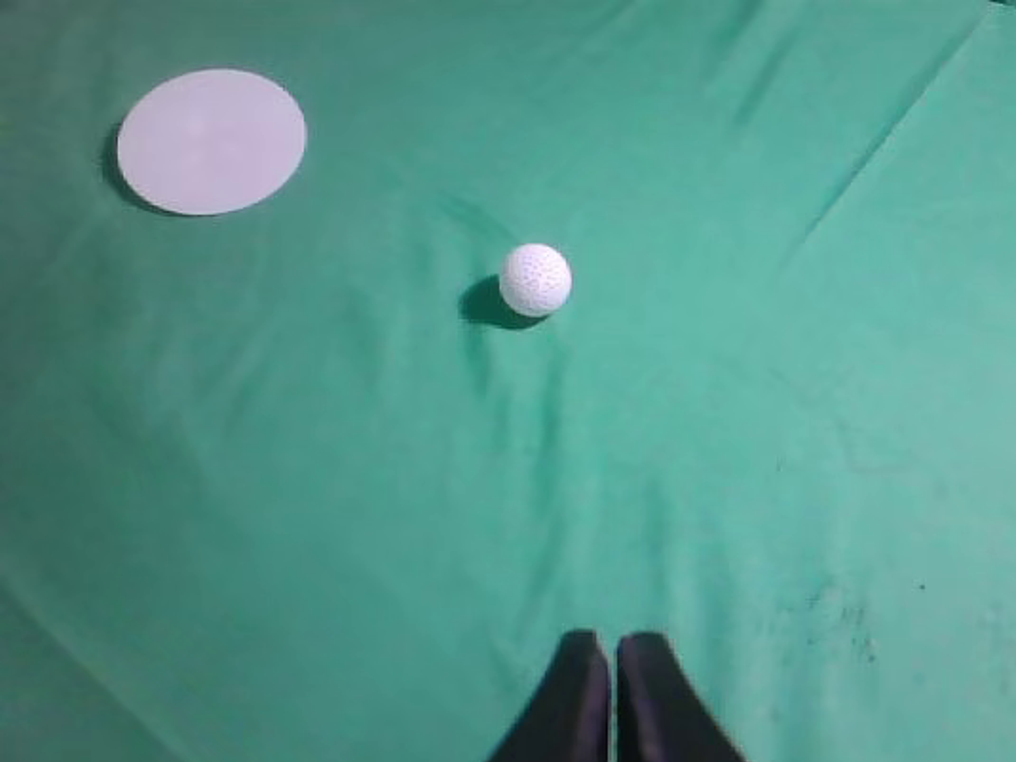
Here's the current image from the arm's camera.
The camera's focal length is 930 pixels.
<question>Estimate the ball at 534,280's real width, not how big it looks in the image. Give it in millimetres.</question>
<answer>39</answer>
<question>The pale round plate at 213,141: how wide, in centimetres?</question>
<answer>12.4</answer>
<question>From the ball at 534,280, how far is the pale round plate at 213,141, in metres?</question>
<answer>0.270</answer>
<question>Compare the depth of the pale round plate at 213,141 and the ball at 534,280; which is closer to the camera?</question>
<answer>ball</answer>
